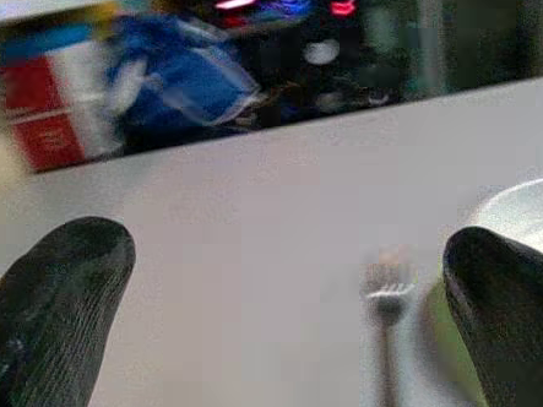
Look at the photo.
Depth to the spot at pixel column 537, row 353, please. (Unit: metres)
Close to 0.074 m.
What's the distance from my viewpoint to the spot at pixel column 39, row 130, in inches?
The depth is 36.6 in.
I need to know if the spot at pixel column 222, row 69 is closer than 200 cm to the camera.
yes
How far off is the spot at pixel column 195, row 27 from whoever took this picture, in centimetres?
Somewhere near 101.6 cm.
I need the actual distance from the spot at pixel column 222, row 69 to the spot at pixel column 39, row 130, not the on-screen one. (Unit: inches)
Somewhere around 14.6 in.
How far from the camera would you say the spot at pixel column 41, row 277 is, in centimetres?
Approximately 7.2 cm.
